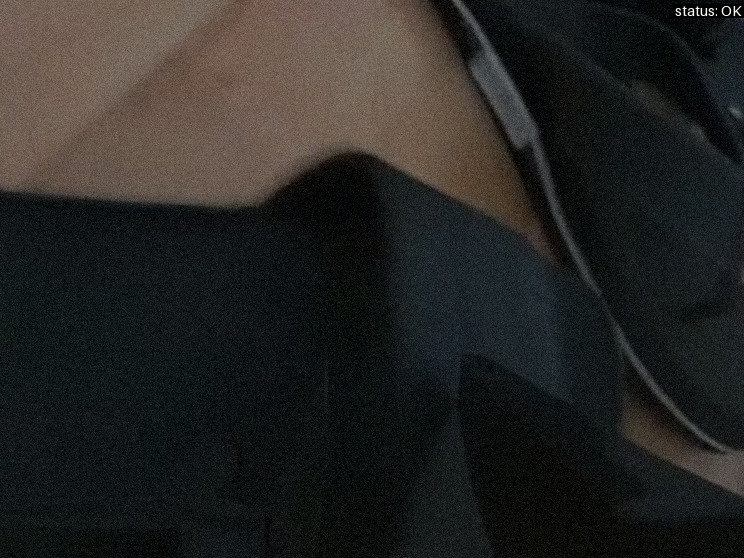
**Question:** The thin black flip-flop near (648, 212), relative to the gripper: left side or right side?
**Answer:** right

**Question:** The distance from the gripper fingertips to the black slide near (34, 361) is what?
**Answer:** around 76 millimetres

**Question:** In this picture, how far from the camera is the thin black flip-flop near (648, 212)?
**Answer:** around 211 millimetres

